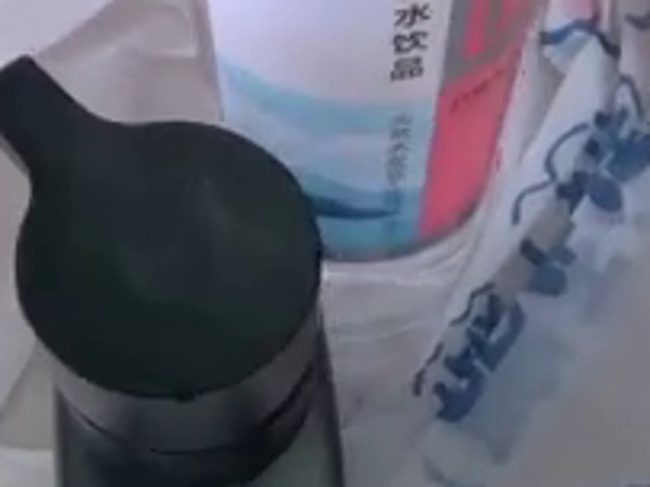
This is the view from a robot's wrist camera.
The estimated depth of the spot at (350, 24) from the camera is 5.7 in.
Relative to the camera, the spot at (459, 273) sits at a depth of 9.1 in.
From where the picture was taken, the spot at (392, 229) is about 7.7 in away.
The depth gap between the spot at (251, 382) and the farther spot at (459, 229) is 3.8 in.
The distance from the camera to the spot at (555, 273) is 9.4 in.
